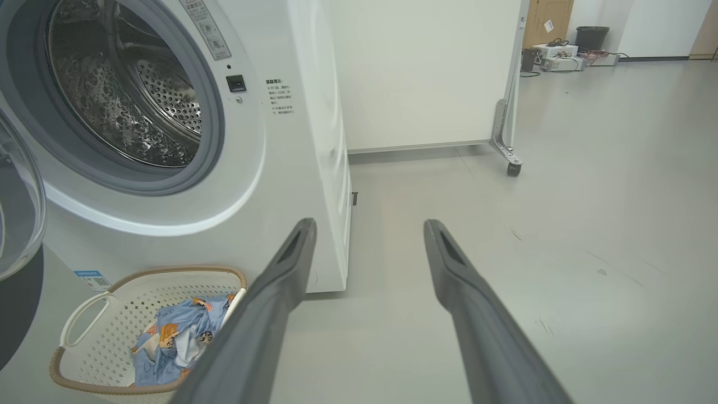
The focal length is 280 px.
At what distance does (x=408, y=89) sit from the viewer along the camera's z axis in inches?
36.05

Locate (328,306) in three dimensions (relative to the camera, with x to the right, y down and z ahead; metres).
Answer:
(-0.058, 0.222, 0.577)

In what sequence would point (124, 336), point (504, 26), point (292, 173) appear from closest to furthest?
point (292, 173), point (124, 336), point (504, 26)

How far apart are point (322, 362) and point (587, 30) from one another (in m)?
3.242

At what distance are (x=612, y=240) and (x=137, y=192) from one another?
0.985 metres

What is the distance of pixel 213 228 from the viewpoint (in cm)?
46.5

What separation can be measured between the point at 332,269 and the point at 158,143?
0.463 metres

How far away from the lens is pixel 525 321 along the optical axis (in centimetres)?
50.4

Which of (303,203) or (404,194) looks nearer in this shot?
(303,203)

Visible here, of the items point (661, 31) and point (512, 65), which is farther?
point (661, 31)

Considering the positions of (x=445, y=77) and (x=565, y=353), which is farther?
(x=445, y=77)

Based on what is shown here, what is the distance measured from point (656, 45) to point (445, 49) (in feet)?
8.783

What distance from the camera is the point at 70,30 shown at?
0.452 m

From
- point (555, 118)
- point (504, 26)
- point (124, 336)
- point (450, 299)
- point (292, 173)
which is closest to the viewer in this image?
point (450, 299)

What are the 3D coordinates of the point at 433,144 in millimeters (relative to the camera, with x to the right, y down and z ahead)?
(285, -202, 1033)

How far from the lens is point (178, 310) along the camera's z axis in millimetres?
492

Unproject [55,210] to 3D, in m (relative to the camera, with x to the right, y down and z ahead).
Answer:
(-0.500, 0.020, 0.443)

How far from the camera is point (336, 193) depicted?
1.798 ft

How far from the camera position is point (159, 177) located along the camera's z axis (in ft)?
1.460

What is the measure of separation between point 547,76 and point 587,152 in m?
1.413

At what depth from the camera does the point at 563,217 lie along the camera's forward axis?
0.725m

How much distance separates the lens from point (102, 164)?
436 mm

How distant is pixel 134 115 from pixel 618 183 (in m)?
1.318
